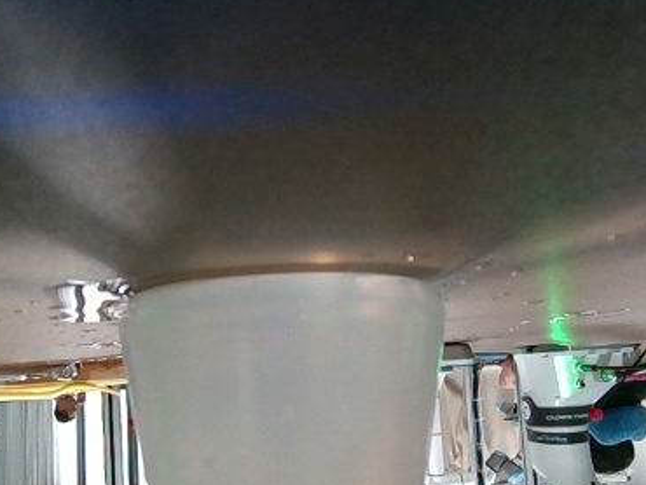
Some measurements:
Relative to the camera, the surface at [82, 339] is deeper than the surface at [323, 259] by 16.4 centimetres.
